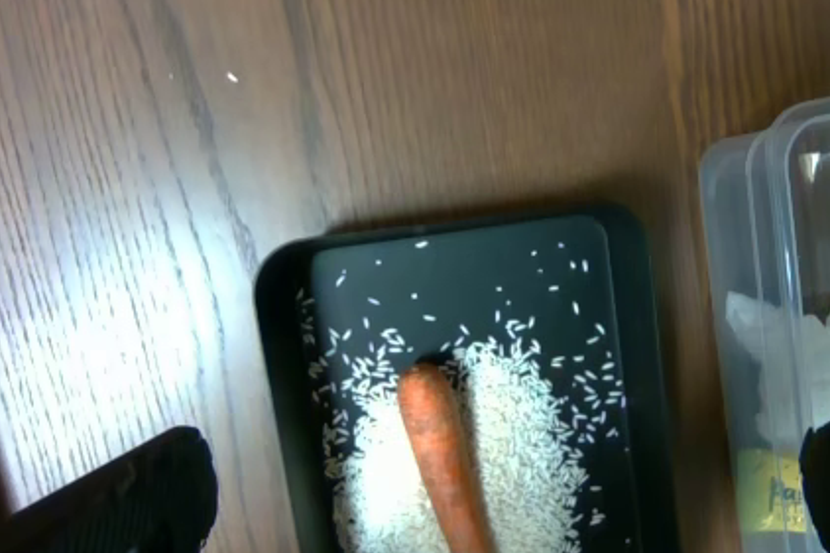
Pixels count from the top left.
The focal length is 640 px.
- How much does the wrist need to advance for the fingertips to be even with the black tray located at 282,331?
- Approximately 19.7 cm.
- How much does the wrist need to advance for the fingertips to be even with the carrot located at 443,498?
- Approximately 16.1 cm.
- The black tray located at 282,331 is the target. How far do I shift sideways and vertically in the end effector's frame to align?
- Left by 11.2 cm; down by 11.4 cm.
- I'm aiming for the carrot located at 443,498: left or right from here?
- Left.
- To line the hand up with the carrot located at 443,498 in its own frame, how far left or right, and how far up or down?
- Left by 3.0 cm; down by 19.2 cm.
